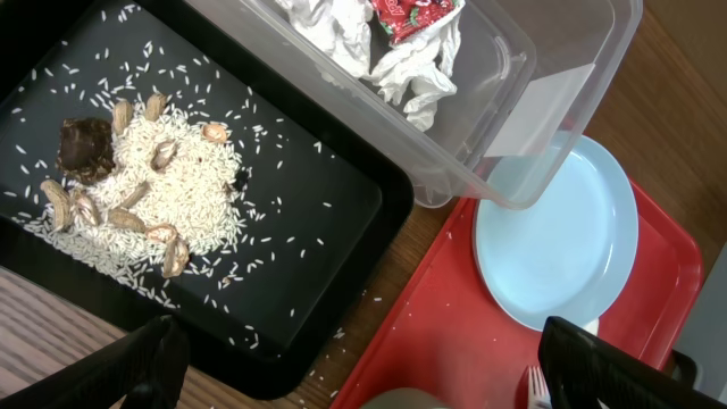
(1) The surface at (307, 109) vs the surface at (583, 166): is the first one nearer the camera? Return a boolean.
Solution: true
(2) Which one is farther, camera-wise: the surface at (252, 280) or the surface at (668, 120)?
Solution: surface at (668, 120)
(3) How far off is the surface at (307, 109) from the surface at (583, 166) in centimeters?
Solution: 27.5
